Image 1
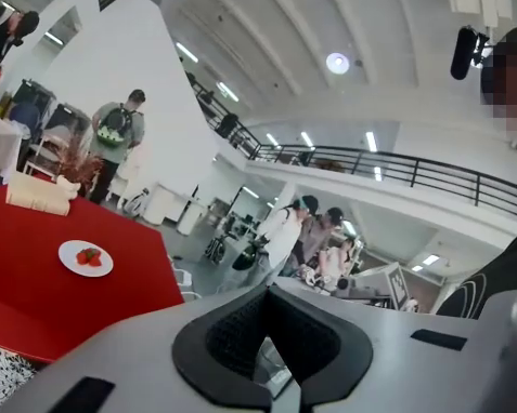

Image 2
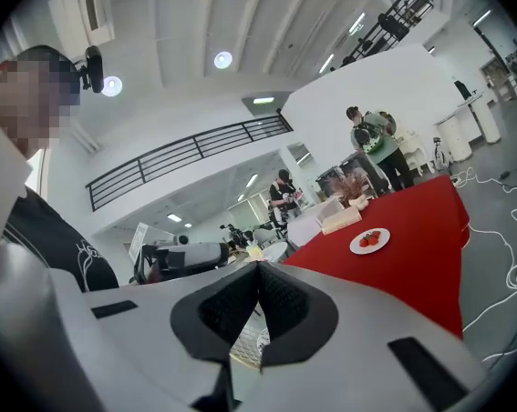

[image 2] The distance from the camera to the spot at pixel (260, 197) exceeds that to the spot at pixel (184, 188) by 9ft.
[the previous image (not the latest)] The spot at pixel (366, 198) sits 9ft from the camera.
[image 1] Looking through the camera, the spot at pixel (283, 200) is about 13ft away.
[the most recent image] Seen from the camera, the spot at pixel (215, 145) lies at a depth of 11ft.
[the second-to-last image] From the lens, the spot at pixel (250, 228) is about 20ft away.
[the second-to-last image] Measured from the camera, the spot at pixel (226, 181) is 19ft away.
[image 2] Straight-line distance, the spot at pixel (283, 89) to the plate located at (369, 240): 21ft.
